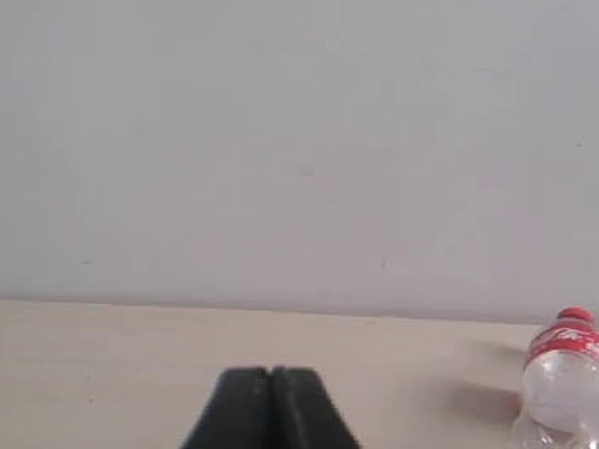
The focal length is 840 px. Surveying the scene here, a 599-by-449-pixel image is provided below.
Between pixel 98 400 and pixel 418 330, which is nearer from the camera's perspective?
pixel 98 400

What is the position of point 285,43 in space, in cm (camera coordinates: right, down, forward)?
(-1.1, -14.3, 66.0)

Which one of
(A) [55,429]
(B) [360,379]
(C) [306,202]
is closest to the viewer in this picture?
(A) [55,429]

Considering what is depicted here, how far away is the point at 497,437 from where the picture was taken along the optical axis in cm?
58.3

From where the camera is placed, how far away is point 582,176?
2.398ft

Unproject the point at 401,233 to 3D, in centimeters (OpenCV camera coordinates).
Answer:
(8.9, 0.7, 73.4)

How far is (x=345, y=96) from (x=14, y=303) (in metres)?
0.322

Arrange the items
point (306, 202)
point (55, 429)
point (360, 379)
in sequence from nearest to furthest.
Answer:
point (55, 429) < point (360, 379) < point (306, 202)

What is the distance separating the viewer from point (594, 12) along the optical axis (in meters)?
0.677

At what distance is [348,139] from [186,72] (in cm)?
14.4

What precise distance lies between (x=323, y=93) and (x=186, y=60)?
0.113 m

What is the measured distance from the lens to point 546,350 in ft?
1.781

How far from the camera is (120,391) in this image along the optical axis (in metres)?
0.579

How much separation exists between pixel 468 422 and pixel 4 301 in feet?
1.257

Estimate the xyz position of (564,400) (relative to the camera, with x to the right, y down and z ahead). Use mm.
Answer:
(153, 102, 500)

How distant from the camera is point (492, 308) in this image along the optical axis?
0.774 metres

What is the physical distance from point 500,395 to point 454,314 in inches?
5.60

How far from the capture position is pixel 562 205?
740 mm

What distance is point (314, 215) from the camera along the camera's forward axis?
2.363 ft

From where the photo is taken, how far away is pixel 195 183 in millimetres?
697

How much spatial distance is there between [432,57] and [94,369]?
0.357 metres

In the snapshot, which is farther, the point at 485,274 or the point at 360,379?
the point at 485,274

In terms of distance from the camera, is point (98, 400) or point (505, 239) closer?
point (98, 400)
